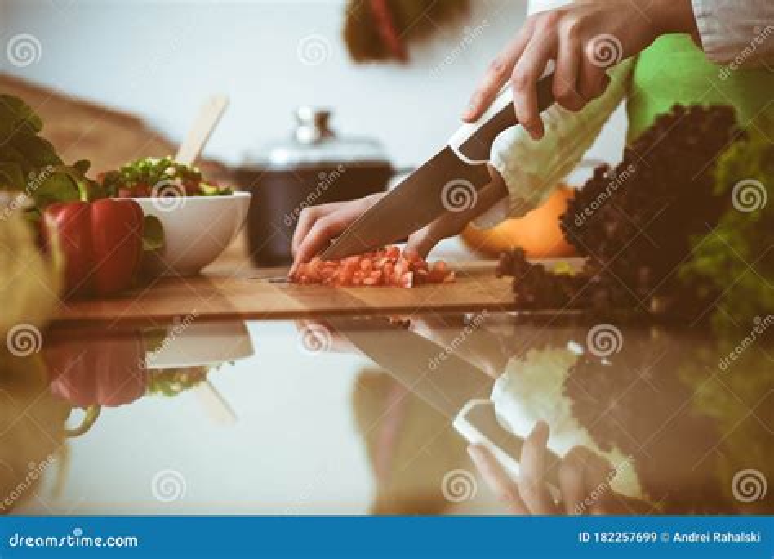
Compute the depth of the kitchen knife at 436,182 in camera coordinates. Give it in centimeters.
186.5 centimeters

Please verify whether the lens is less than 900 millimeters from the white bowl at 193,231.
No

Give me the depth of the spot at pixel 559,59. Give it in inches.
71.1 inches

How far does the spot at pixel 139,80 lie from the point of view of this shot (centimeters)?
203.0 centimeters

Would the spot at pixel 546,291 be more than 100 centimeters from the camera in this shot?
Yes

